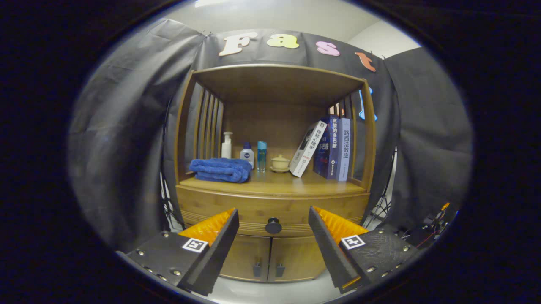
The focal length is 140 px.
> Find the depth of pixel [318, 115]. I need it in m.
~0.657 m.
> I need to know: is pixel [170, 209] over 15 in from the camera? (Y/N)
Y.
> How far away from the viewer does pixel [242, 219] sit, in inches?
~12.2 in.
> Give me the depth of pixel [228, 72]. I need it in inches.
~12.9 in.
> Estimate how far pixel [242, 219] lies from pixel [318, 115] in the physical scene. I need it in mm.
~634 mm.
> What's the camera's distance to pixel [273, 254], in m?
~0.322 m.
